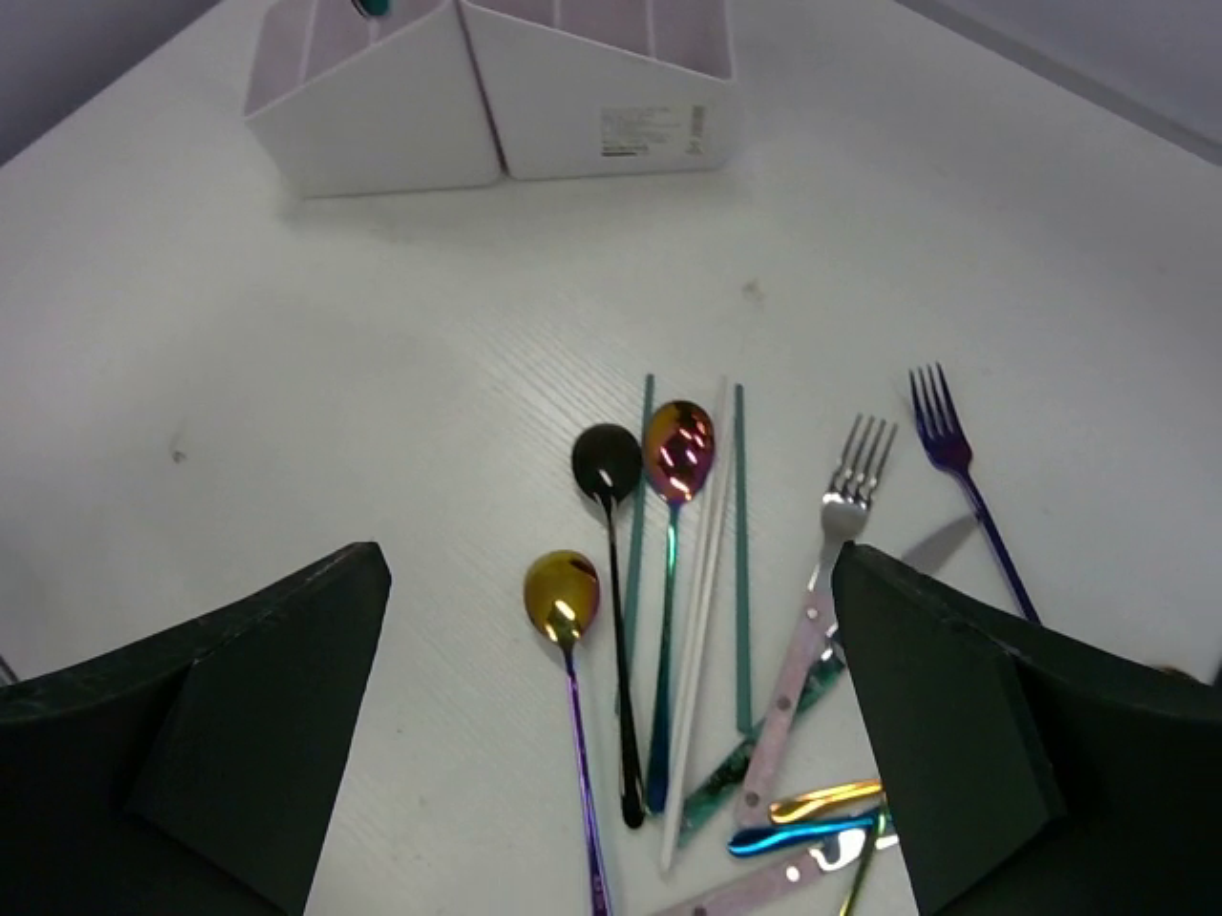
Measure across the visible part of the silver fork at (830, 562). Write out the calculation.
True span ~ 21.9 cm
Edges: (756, 825), (872, 418)
Span in pixels = sqrt((872 - 756)**2 + (825 - 418)**2) = 423 px
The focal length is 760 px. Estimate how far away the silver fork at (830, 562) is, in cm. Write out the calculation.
Depth = focal length * true span / span in pixels = 760 * 21.9 / 423 = 39.3 cm
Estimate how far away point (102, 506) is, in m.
0.430
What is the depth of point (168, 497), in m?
0.430
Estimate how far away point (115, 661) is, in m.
0.087
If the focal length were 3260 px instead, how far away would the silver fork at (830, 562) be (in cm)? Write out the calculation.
Depth = focal length * true span / span in pixels = 3260 * 21.9 / 423 = 168.8 cm
